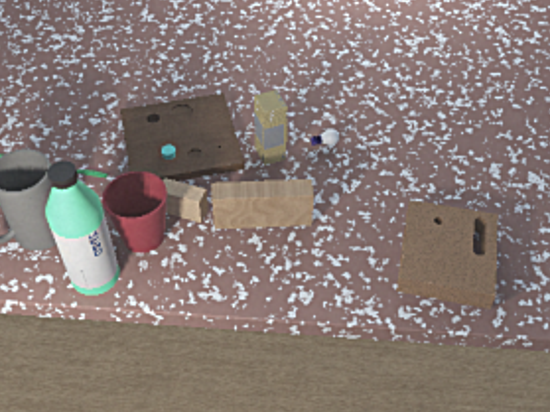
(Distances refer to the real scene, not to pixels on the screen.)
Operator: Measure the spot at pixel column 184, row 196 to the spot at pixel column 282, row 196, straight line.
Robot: 13.0 cm
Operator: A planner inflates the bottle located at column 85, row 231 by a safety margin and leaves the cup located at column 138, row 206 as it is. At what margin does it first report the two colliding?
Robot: 1.2 cm
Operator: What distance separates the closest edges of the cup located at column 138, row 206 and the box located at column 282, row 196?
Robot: 5.7 cm
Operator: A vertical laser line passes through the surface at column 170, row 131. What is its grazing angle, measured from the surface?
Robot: 89°
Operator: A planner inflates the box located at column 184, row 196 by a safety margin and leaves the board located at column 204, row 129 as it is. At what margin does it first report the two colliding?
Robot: 3.0 cm
